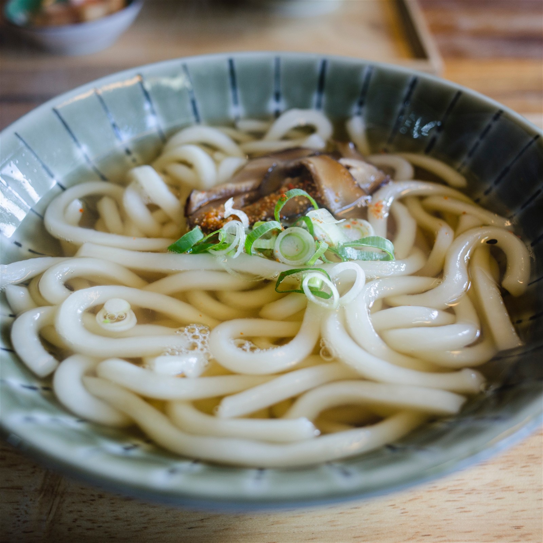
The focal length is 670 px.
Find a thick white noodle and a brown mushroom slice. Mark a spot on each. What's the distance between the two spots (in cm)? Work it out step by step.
Thick white noodle: pixel (252, 448), depth ≈ 18.5 cm
Brown mushroom slice: pixel (243, 179), depth ≈ 26.2 cm
Offset in the image plane ≈ 8.6 cm
Depth offset = 26.2 − 18.5 = 7.7 cm
Total distance = √(offset in the image plane² + depth offset²) = √(8.6² + 7.7²) = 11.5 cm
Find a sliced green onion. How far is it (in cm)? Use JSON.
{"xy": [360, 255], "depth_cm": 22.8}
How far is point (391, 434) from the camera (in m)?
0.191
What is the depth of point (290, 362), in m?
0.210
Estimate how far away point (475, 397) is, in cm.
20.0
